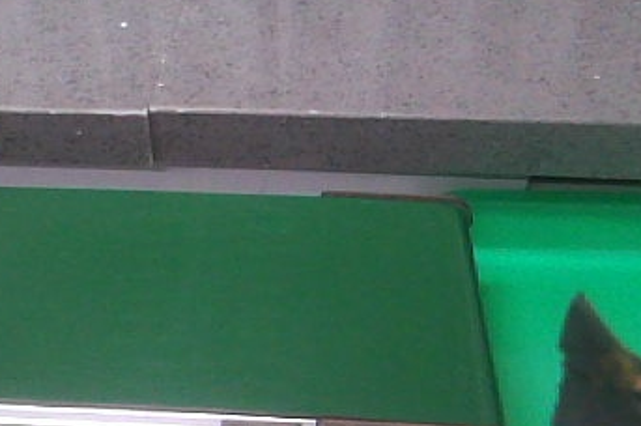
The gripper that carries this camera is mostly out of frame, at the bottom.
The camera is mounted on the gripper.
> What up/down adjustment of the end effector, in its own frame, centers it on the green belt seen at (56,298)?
Down by 146 mm
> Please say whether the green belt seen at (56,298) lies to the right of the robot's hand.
Nope
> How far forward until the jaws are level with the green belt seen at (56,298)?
294 mm
